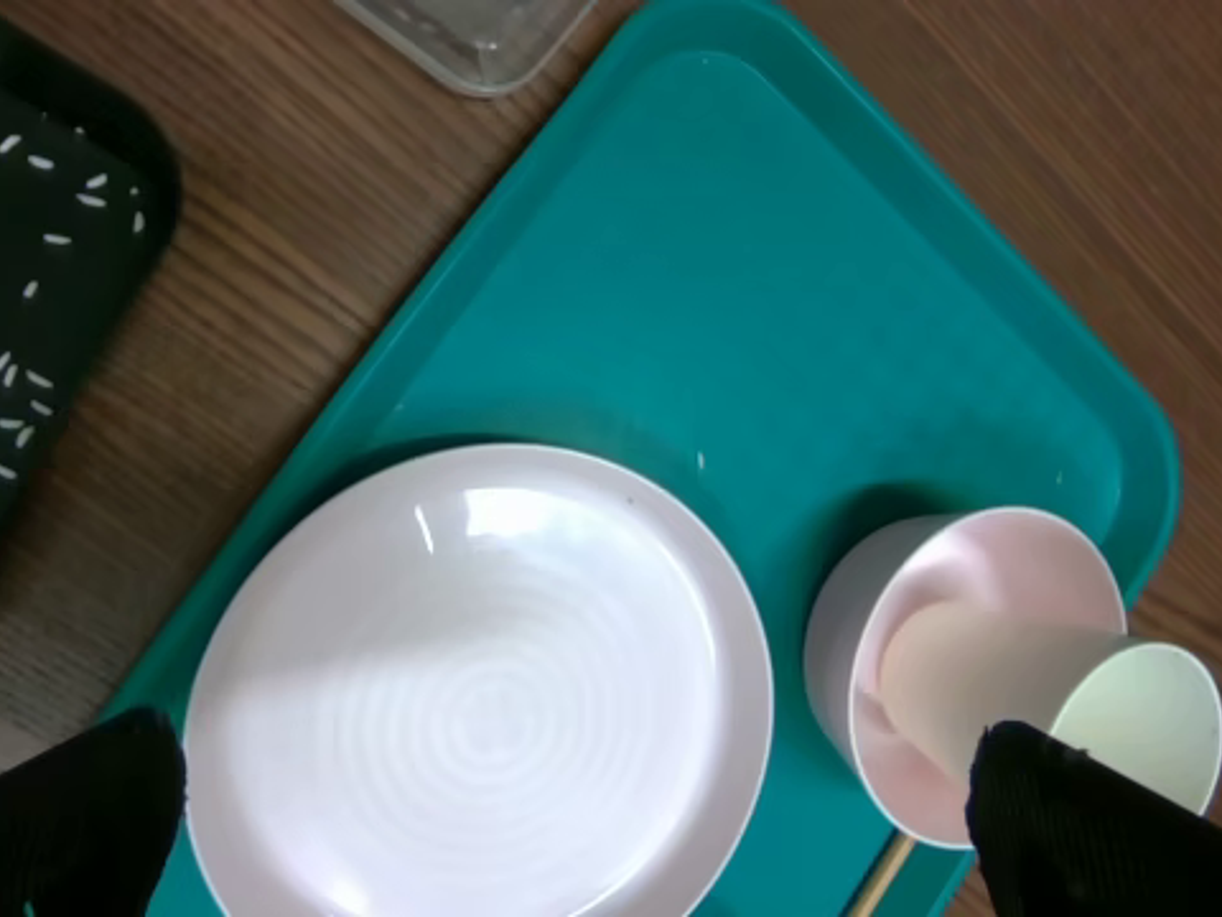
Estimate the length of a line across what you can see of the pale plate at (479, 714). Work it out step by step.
Physical size ≈ 18.4 cm
Edges: (197, 681), (770, 681)
Apparent size = 770 - 197 = 573 px
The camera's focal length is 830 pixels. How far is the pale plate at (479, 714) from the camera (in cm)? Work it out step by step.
Depth = focal length · physical size / apparent size = 830 · 18.4 / 573 = 26.7 cm
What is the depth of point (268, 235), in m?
0.248
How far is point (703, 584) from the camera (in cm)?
28.4
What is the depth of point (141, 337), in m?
0.240
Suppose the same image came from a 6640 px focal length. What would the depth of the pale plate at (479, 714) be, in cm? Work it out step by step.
Depth = focal length · physical size / apparent size = 6640 · 18.4 / 573 = 213.2 cm
